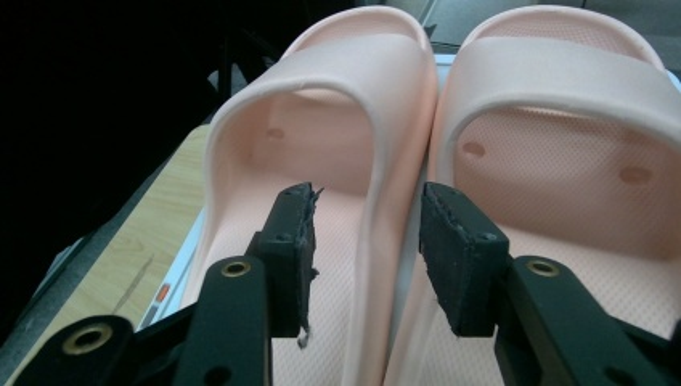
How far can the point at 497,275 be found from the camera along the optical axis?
0.251 feet

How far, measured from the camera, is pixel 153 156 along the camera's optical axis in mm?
1247

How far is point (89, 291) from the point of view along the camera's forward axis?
40.5 centimetres

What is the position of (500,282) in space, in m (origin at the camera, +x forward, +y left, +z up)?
(0.076, -0.035, -0.020)

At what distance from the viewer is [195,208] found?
1.431 feet

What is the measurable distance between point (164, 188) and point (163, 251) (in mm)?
94

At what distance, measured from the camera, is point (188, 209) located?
0.436m

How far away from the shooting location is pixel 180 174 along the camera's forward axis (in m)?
0.471

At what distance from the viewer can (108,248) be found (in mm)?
432

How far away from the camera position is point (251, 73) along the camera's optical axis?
1468mm

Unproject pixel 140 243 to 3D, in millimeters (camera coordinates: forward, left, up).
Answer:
(426, 244, -63)

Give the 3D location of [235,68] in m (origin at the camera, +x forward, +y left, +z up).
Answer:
(1.467, 0.440, 0.523)

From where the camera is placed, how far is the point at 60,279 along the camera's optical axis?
1138 mm
